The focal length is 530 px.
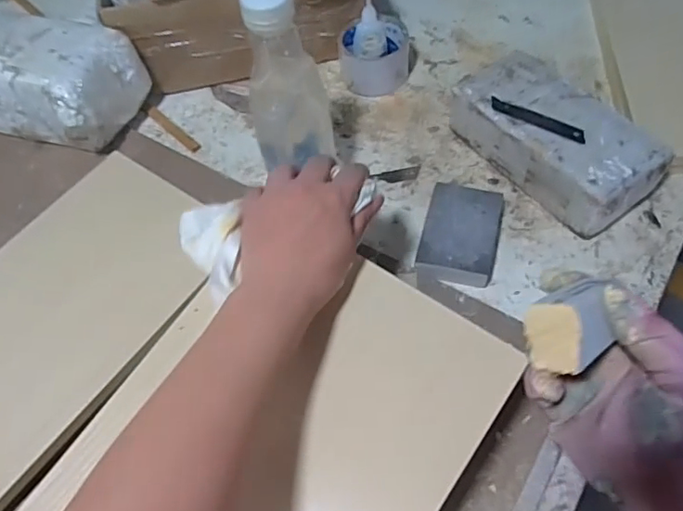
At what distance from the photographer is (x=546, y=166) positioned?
0.520 m

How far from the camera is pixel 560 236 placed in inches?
21.19

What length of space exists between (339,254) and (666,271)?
34.1 centimetres

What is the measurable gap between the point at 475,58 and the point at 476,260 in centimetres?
33.5

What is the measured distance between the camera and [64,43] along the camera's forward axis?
1.910ft

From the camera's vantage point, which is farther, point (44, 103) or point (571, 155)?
point (44, 103)

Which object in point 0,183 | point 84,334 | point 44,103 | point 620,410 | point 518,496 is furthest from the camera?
point 0,183

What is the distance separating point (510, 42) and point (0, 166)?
2.179 ft

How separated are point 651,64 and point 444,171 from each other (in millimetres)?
357

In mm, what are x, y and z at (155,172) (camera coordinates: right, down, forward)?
(-198, -88, 567)

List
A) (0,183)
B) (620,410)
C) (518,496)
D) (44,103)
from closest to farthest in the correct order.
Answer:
(620,410)
(518,496)
(44,103)
(0,183)

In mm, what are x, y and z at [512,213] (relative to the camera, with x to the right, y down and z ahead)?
(178, -43, 556)

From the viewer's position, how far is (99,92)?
58.1 cm

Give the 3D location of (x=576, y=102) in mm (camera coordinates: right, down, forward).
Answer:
(240, -157, 547)

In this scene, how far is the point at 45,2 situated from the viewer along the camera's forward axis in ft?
2.765

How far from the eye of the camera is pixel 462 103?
57.2cm

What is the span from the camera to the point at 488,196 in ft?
1.781

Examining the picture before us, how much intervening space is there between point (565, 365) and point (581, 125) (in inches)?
13.42

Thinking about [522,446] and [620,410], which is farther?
[522,446]

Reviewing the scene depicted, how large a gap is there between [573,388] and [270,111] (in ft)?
1.080

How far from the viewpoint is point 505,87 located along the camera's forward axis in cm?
56.8

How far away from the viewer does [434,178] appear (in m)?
0.593

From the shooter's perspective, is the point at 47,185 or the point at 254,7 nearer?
the point at 254,7
